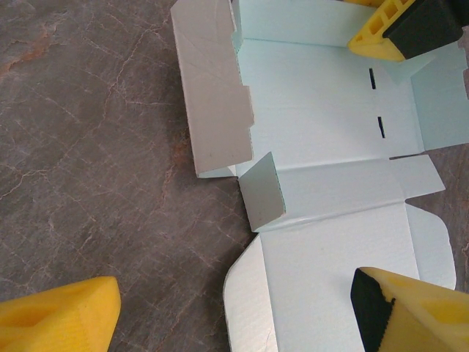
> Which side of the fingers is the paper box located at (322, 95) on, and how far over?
right 73 millimetres
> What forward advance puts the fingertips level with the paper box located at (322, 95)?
177 millimetres
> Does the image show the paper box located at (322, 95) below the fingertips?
no
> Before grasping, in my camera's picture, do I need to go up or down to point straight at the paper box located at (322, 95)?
up
